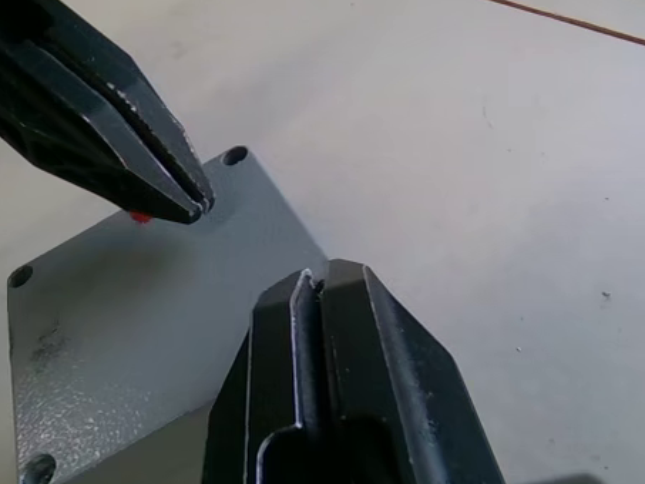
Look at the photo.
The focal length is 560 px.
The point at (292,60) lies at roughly 27.4 centimetres from the camera.
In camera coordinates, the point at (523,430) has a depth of 13.8 centimetres.
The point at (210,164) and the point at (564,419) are 11.0 centimetres apart.
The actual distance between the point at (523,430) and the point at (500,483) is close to 8.3 centimetres.
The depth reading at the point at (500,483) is 6.3 centimetres.
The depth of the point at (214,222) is 12.8 centimetres.
